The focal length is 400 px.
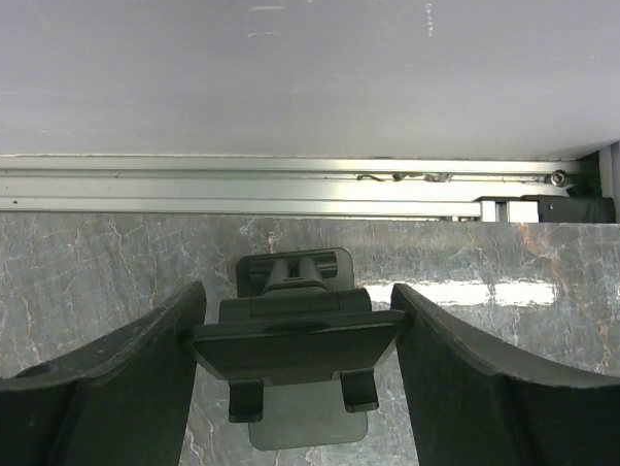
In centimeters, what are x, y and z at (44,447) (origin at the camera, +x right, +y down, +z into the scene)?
(-3.8, 3.1, 5.7)

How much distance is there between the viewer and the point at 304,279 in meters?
0.171

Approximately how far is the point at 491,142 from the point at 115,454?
0.274 metres

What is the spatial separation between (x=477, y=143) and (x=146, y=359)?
0.256 m

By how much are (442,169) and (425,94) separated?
11.8 cm

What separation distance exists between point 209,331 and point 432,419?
65 mm

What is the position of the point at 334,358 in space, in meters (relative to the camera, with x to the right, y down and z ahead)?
(0.009, 0.045, 0.143)

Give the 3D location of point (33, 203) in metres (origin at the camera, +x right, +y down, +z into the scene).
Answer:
(-0.193, -0.020, 0.275)

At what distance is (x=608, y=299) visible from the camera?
0.839ft

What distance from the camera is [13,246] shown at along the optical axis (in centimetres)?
26.7

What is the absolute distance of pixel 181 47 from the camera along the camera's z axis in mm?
165

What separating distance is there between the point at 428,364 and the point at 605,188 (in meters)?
0.258

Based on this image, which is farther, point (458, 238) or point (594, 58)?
point (458, 238)

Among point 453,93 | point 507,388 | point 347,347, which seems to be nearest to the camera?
point 507,388

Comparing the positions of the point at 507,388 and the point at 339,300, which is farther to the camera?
the point at 339,300

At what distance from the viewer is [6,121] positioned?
0.782 feet

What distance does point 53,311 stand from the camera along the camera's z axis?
10.28 inches

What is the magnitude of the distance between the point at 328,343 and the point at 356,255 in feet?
0.456

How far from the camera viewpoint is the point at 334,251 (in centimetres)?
24.9

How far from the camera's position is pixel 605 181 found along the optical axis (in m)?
0.283

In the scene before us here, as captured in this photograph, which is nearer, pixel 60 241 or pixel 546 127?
pixel 546 127

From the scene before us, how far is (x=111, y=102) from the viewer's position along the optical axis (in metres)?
0.215

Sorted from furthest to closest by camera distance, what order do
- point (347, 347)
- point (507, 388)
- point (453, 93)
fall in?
1. point (453, 93)
2. point (347, 347)
3. point (507, 388)
